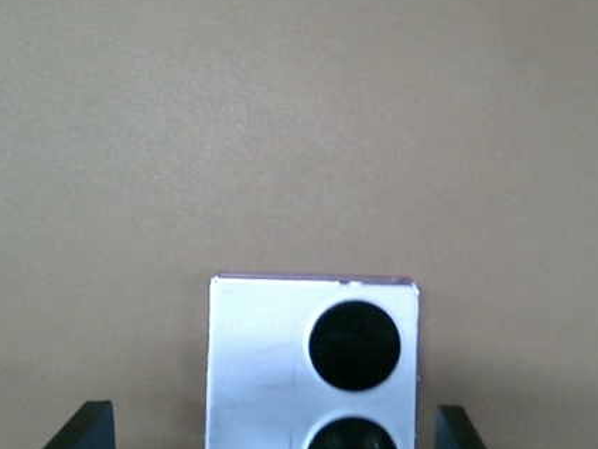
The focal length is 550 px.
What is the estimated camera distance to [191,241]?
0.692ft

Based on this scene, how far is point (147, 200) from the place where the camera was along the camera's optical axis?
0.21m

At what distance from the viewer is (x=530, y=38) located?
21.2cm

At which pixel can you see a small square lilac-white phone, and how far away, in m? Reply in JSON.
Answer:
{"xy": [313, 402], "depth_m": 0.188}

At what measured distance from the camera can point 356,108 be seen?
0.21m

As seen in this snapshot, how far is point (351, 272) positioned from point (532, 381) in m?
0.08

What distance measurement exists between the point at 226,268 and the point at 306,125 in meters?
0.06

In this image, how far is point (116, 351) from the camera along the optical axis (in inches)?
8.23

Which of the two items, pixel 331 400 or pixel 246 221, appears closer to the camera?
pixel 331 400

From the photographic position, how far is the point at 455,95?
0.21 m

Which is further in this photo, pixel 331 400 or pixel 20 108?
pixel 20 108

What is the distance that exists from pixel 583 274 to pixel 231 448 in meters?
0.14

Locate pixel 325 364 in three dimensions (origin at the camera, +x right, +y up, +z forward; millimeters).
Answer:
(9, -48, 189)

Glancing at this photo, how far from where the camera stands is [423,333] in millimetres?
206

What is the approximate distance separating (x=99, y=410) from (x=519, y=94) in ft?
0.60

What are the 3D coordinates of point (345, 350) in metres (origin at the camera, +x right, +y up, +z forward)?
(0.016, -0.043, 0.189)

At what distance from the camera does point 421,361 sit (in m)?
0.20
